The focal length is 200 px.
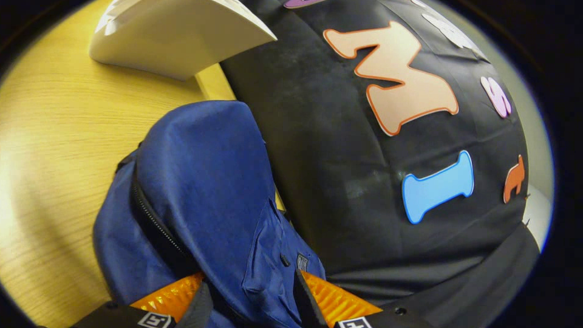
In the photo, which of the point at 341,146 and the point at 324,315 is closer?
the point at 324,315

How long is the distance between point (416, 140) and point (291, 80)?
0.363m

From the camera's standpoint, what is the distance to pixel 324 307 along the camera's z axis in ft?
0.246

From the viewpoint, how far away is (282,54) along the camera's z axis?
1.489 ft

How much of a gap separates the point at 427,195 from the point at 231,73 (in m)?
0.687

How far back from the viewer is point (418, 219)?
447 millimetres

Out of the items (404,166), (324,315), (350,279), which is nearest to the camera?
(324,315)

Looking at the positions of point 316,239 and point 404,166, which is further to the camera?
point 316,239

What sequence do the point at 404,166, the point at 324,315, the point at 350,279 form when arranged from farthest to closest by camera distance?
the point at 350,279 → the point at 404,166 → the point at 324,315

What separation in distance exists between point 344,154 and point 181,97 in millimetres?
379

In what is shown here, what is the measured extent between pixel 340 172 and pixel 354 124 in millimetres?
141

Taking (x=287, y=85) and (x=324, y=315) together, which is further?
(x=287, y=85)

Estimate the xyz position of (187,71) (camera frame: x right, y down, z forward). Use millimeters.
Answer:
(-147, -168, 233)

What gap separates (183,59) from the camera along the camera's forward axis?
19.5 centimetres

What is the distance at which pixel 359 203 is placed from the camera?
474mm

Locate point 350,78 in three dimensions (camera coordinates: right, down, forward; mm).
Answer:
(158, -252, 439)

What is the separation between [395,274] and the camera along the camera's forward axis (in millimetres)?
474

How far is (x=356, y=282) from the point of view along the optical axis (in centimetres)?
50.1

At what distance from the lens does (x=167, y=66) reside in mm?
188

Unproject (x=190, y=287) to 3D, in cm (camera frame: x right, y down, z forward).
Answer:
(-6.0, 8.4, 8.2)

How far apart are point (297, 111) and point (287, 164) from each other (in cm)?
15.9

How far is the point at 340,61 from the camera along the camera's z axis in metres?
0.436

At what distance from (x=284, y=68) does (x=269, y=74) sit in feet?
0.143
